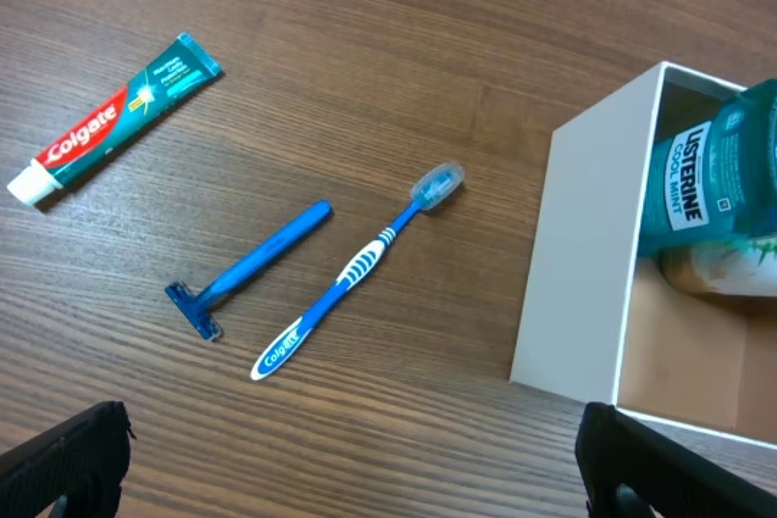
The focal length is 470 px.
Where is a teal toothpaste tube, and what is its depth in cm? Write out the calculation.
Pixel: (184, 69)
Opposite edges: (23, 202), (204, 50)
Size in pixels = sqrt((204 - 23)^2 + (202 - 50)^2) = 236 px
True size ≈ 14.2 cm
Depth = focal length * true size / size in pixels = 470 * 14.2 / 236 = 28.3 cm
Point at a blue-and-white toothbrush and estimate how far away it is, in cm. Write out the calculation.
Pixel: (443, 179)
Opposite edges: (250, 373), (457, 164)
Size in pixels = sqrt((457 - 250)^2 + (373 - 164)^2) = 294 px
True size ≈ 18.6 cm
Depth = focal length * true size / size in pixels = 470 * 18.6 / 294 = 29.7 cm
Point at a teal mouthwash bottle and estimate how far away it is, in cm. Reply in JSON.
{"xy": [731, 182], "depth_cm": 20.9}
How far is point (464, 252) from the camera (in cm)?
32.1
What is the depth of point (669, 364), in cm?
33.5
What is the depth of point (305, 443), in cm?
29.0
